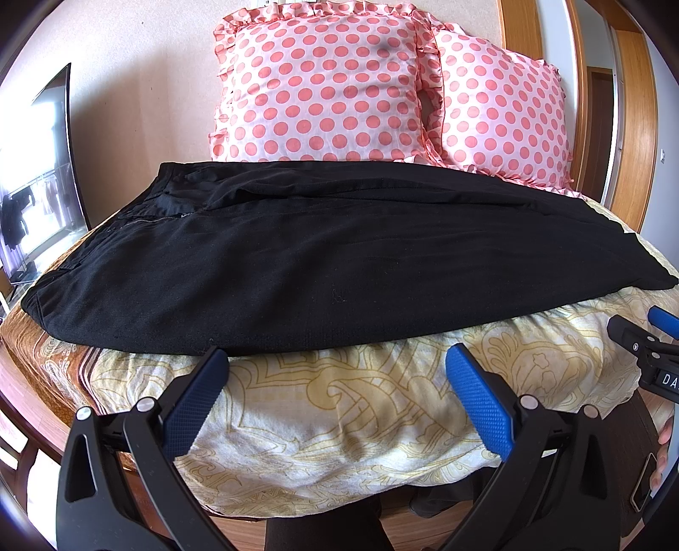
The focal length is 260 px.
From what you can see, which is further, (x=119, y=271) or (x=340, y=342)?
(x=119, y=271)

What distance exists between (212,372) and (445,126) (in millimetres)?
673

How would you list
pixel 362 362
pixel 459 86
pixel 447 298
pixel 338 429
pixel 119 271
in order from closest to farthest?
pixel 338 429, pixel 362 362, pixel 447 298, pixel 119 271, pixel 459 86

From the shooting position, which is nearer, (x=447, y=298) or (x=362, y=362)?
(x=362, y=362)

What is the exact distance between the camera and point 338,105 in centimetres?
46.5

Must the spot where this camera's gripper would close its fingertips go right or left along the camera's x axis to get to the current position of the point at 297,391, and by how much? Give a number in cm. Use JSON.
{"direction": "left", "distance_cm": 1.9}

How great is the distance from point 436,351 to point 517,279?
0.349 feet

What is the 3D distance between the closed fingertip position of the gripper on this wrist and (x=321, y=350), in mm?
10

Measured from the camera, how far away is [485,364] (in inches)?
4.73

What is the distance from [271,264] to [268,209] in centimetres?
12.3

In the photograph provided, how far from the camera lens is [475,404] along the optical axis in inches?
3.13

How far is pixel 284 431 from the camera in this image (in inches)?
3.99

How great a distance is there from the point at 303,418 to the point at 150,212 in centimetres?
38.9

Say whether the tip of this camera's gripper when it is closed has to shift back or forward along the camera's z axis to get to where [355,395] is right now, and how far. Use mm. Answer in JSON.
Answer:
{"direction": "back", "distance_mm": 20}

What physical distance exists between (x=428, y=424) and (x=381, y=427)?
0.023 meters

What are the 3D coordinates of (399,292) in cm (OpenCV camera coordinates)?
(3.9, 1.0, 16.5)

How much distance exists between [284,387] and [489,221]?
0.281 meters

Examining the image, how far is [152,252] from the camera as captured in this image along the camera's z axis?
0.219m

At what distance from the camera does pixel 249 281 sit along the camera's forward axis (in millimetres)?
172

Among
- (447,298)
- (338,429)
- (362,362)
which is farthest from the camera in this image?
(447,298)

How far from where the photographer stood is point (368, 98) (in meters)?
0.463

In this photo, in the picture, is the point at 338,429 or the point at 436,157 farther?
the point at 436,157

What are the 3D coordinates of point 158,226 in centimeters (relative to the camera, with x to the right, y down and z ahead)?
(-23.4, -6.5, 27.4)

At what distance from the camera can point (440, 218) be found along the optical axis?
0.269 meters

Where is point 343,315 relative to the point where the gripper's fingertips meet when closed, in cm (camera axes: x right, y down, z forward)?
(0.3, -1.3, 1.6)

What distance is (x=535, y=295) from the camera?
0.156 meters

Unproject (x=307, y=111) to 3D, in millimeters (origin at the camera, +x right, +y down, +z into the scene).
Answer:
(-67, -350, 468)
